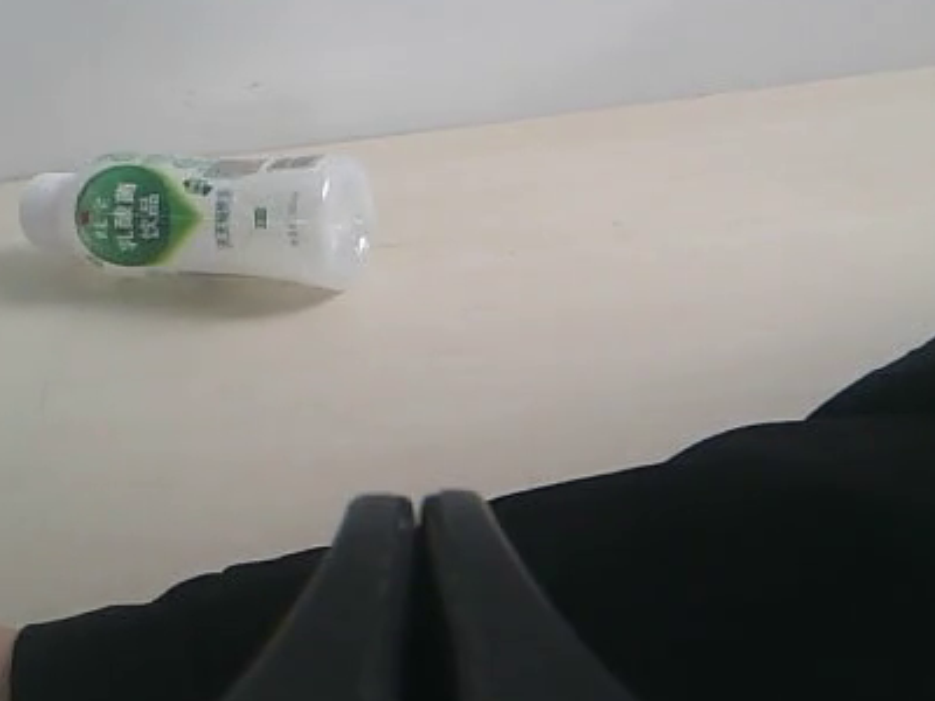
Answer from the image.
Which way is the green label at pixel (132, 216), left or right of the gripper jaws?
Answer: left
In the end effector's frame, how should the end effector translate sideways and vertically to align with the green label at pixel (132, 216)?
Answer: left: 0.119 m, then down: 0.088 m
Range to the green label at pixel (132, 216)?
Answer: 0.516 m
